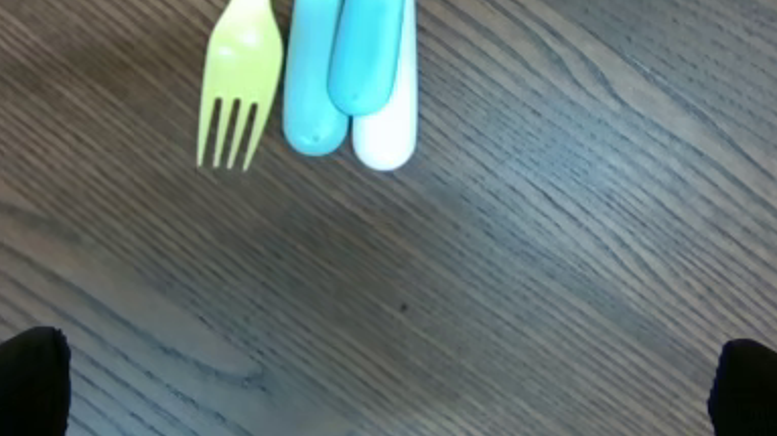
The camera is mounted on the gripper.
If a finger tracing straight across the picture must touch the spoon at <386, 128> before the yellow fork at <242, 59>, does it start from the right or left?
Answer:
right
If the photo were rotated 180 degrees, which side would the yellow fork at <242, 59> end up on, right or left?
Answer:
right
